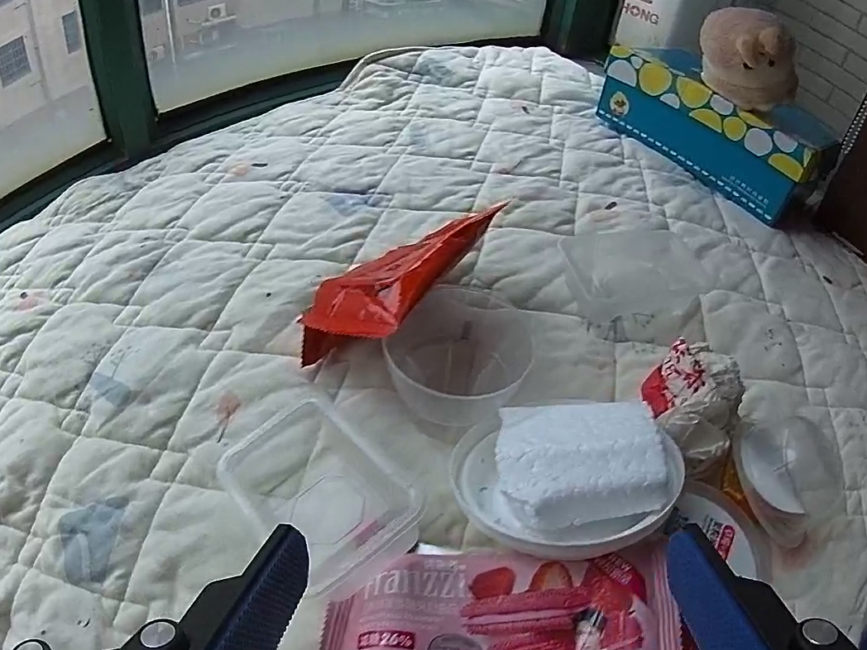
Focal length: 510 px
Operator: Benchmarked against the beige plush toy, is the white foam block at x=577, y=464 farther or closer from the viewer's standpoint?
Robot: closer
Operator: where is the red wrapper at x=361, y=303 relative to the white foam block at x=577, y=464 in camera left/right, up/down, forward/back terms?
Robot: left 8.7 centimeters, up 6.5 centimeters, forward 4.0 centimeters
Operator: Tell me whether the red wrapper needs to go down or up in the image to reach the beige plush toy.
Robot: up
Operator: Is the white foam block at x=577, y=464 skinnier than 2 centimeters? Write 1 for yes and 0 for no.
Robot: 0
